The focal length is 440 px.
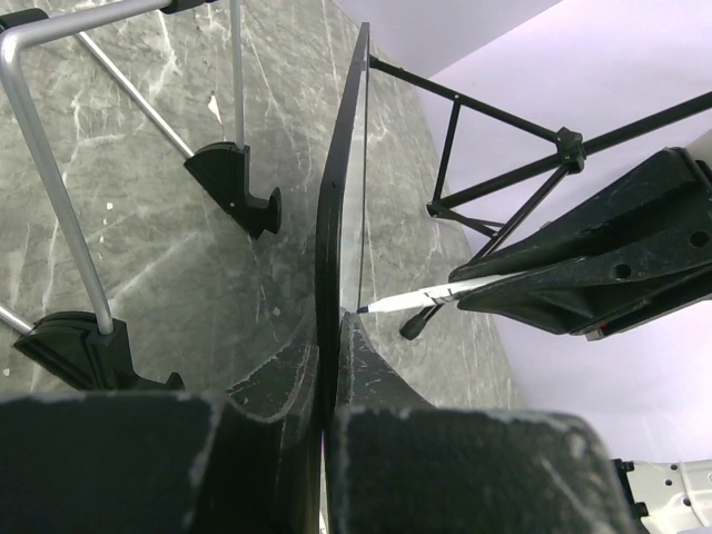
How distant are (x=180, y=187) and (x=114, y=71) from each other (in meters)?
0.076

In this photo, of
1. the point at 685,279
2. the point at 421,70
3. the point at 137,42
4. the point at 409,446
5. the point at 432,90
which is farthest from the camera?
the point at 421,70

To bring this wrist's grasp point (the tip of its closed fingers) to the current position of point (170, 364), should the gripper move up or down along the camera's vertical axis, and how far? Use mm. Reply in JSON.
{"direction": "down", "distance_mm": 32}

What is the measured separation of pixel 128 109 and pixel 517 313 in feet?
0.849

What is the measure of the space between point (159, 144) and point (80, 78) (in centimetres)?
5.2

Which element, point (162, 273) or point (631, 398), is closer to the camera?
point (162, 273)

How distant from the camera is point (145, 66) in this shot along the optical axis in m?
0.282

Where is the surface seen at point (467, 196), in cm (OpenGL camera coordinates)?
(15.8, 10.3, -60.8)

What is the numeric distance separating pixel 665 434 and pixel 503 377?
28.2 centimetres

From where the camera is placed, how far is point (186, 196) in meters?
0.275

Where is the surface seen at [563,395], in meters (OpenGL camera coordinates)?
(0.383, -0.230, -0.792)

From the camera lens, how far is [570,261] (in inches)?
8.65

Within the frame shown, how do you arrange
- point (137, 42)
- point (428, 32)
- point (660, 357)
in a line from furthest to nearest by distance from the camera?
1. point (428, 32)
2. point (660, 357)
3. point (137, 42)

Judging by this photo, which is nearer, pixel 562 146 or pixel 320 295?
pixel 320 295

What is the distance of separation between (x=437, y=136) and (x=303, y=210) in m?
0.605

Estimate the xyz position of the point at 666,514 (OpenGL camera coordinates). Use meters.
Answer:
(0.325, -0.255, -0.449)

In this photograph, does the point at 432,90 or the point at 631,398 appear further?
the point at 631,398

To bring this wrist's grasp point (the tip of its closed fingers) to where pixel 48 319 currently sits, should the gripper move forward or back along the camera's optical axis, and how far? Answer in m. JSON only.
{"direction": "forward", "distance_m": 0.024}

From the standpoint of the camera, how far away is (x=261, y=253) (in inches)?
12.53

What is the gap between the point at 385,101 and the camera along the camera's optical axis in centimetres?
69.7

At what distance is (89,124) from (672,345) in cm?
84.6

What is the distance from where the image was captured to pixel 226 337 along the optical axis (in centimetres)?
26.4

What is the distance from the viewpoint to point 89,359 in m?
0.169

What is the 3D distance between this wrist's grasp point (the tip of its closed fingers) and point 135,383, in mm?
101

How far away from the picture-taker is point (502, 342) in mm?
809

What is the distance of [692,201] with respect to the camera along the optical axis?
203 mm

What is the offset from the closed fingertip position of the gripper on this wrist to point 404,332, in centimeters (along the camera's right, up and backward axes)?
(5.9, -4.8, -31.3)
